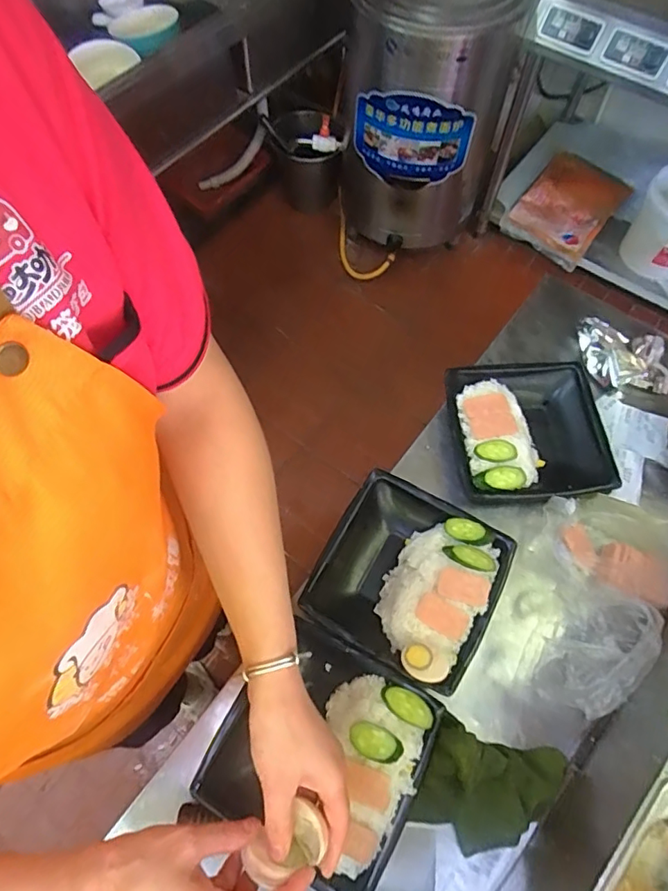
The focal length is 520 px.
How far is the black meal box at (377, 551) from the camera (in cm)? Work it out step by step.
Endpoints: (329, 537), (489, 622)
True size ≈ 22.9 cm
Size in the image = √((489 − 329)² + (622 − 537)²) = 181 px
Distance = focal length × true size ÷ size in the image = 520 × 22.9 ÷ 181 = 65.8 cm
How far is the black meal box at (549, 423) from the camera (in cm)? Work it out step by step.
Endpoints: (449, 432), (605, 432)
True size ≈ 22.6 cm
Size in the image = 605 − 449 = 156 px
Distance = focal length × true size ÷ size in the image = 520 × 22.6 ÷ 156 = 75.3 cm
